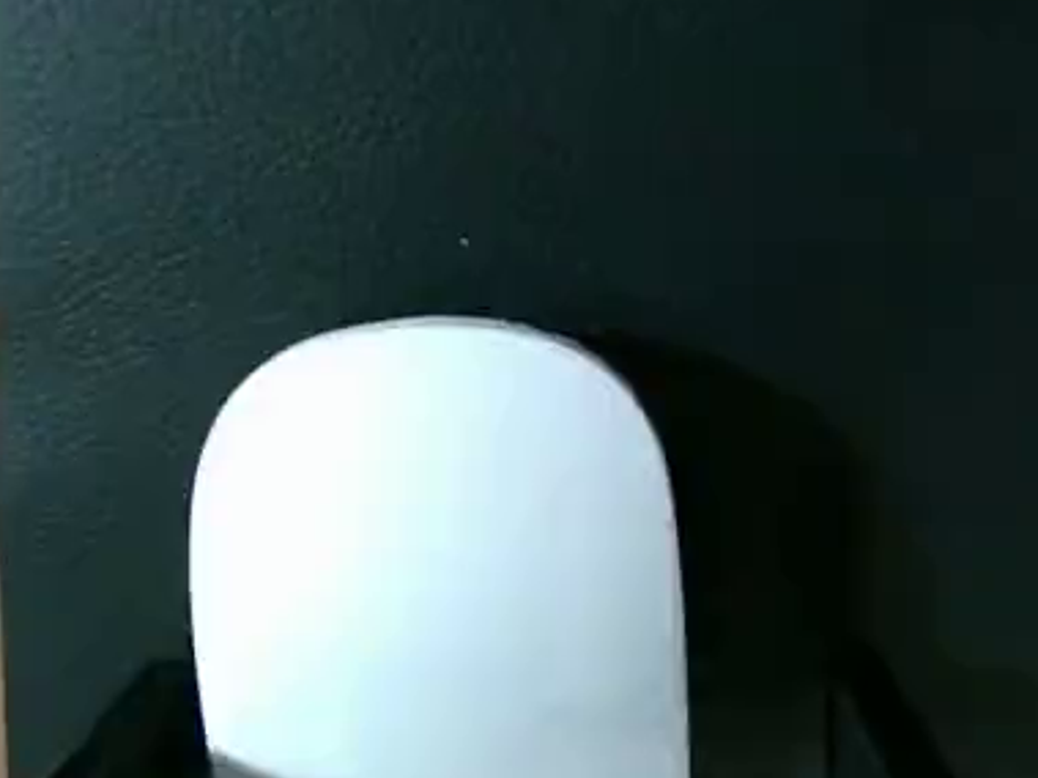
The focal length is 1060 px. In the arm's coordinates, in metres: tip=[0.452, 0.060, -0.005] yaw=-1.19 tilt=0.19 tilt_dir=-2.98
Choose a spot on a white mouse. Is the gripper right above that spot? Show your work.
White mouse: at (434, 557)
Where the gripper would land: (523, 661)
Offset right in the image ≈ -0.005 m
Offset up in the image ≈ 0.038 m
Image right, in the arm's axes = (cos(yaw), sin(yaw)) = (cos(-1.19), sin(-1.19)) = (0.372, -0.928)
Image up, in the arm's axes = (-sin(yaw), cos(yaw)) = (0.928, 0.372)
Move = offset right * image right + offset up * image up = -0.005 * (0.372, -0.928) + 0.038 * (0.928, 0.372) = (0.033, 0.019) m
Target = tip + move = (0.452, 0.060) + (0.033, 0.019) = (0.485, 0.079) m
Distance to move = sqrt(0.033^2 + 0.019^2) = 0.038 m
Lined up (within 0.02 m)? 0.038 >= 0.02, so no
